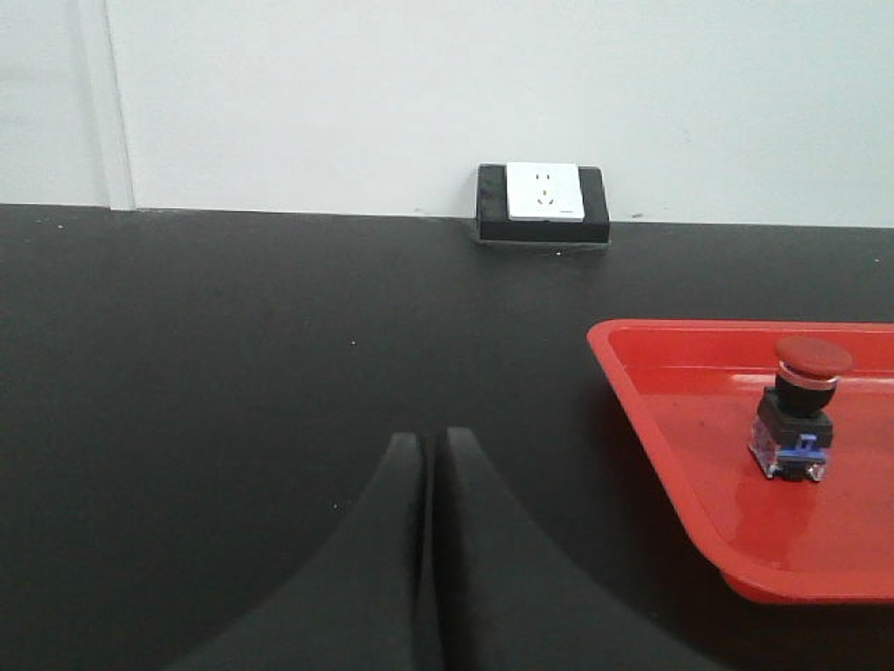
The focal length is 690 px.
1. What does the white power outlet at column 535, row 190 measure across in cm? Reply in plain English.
The true width of the white power outlet at column 535, row 190 is 8.6 cm.
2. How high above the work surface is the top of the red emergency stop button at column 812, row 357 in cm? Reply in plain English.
Measured up from the work surface, the highest point of the red emergency stop button at column 812, row 357 is at 8.0 cm.
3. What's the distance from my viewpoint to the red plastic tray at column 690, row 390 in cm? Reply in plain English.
The red plastic tray at column 690, row 390 appears at a camera distance of 47.7 cm.
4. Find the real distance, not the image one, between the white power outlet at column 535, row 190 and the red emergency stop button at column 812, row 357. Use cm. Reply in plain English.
The segment joining the white power outlet at column 535, row 190 and the red emergency stop button at column 812, row 357 has a length of 46.0 cm.
